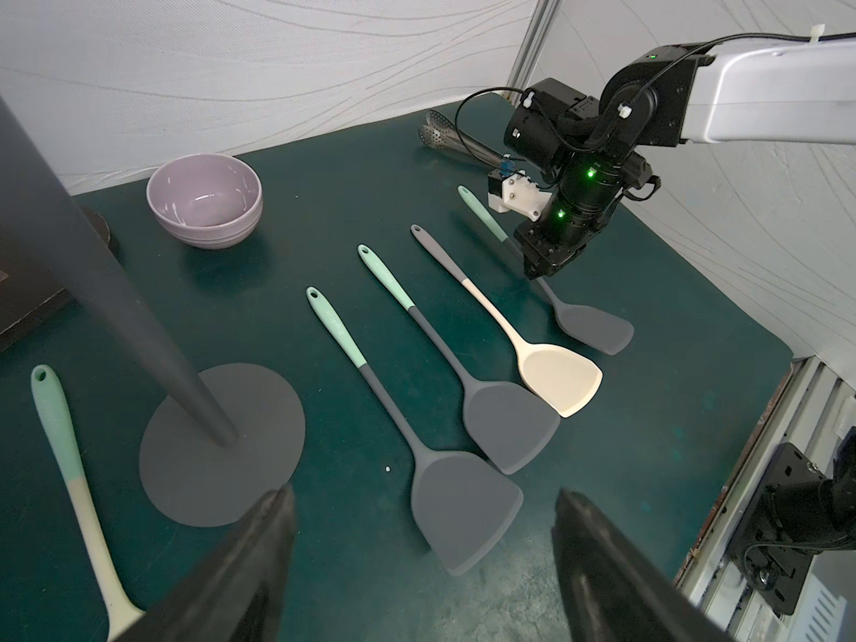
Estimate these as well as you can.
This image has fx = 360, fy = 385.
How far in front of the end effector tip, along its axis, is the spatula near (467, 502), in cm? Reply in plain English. The along-axis distance from the fingertips to the spatula near (467, 502) works out to 16.2 centimetres.
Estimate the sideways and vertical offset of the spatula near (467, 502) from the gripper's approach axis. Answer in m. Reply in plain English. The alignment correction needed for the spatula near (467, 502) in gripper coordinates is 0.041 metres to the right and 0.213 metres down.
